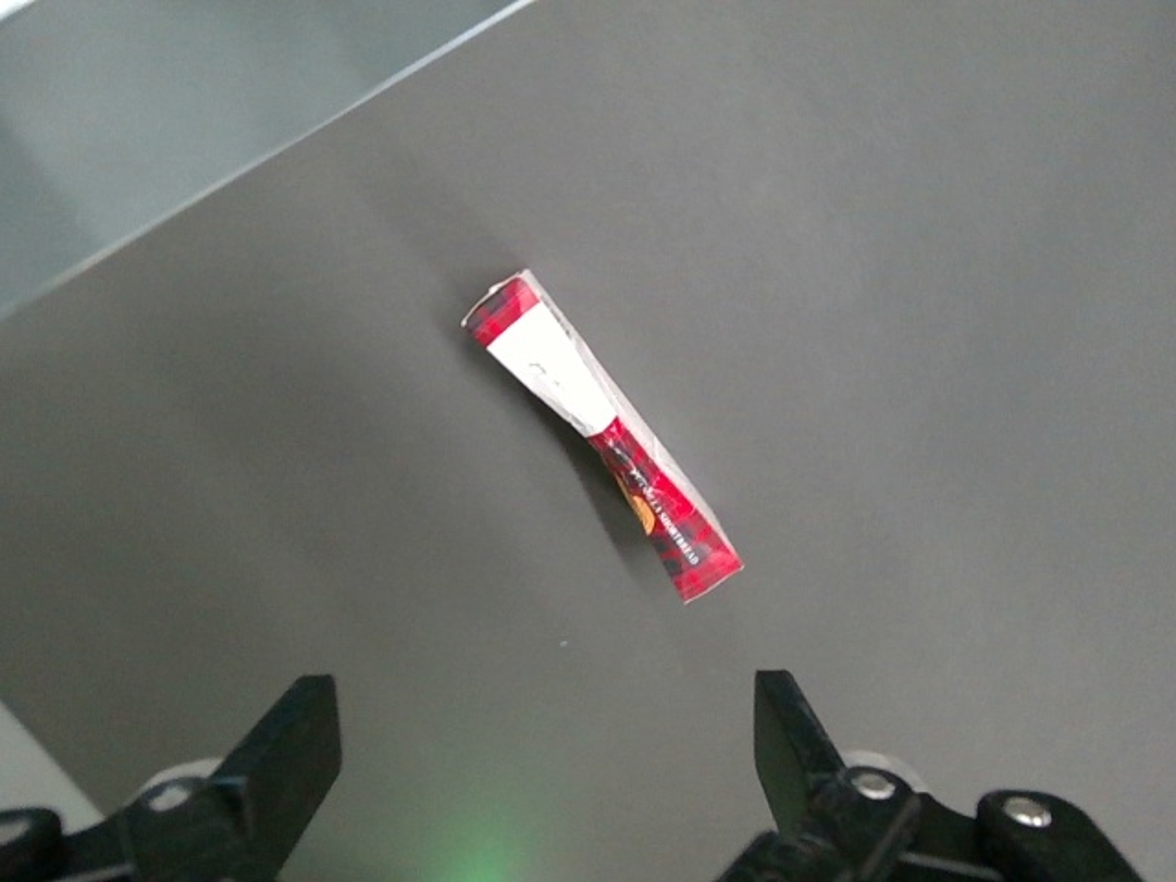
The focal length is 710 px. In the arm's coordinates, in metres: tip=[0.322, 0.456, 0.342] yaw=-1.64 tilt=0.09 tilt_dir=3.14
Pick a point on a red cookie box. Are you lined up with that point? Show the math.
Red cookie box: pixel (601, 436)
Where the gripper would land: (569, 402)
Gap right in the picture: about 0.019 m
Gap up in the picture: about 0.000 m
Picture right, in the arm's axes = (cos(yaw), sin(yaw)) = (cos(-1.64), sin(-1.64)) = (-0.069, -0.998)
Picture up, in the arm's axes = (-sin(yaw), cos(yaw)) = (0.998, -0.069)
Move = gap right * picture right + gap up * picture up = 0.019 * (-0.069, -0.998) + 0.000 * (0.998, -0.069) = (-0.001, -0.019) m
Target = tip + move = (0.322, 0.456) + (-0.001, -0.019) = (0.321, 0.437) m
Distance to move = sqrt((-0.001)^2 + (-0.019)^2) = 0.019 m
Lined up (within 0.02 m)? 0.019 < 0.02, so yes
